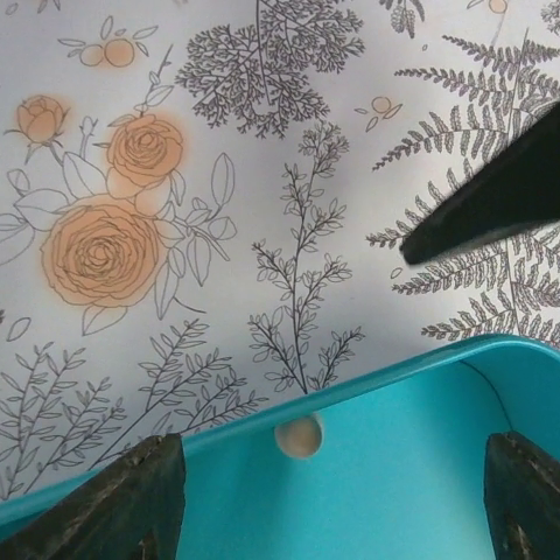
does the tool need to go right to center on the floral cloth near column 138, row 175
=> no
Say whether I should move up or down, in my camera's view, to point at the floral cloth near column 138, row 175.
=> up
image from the wrist: is it up or down to get on the teal tray near column 378, row 498
=> down
How far to the left or right of where the gripper is pointing is the teal tray near column 378, row 498?
=> 0.6 inches right
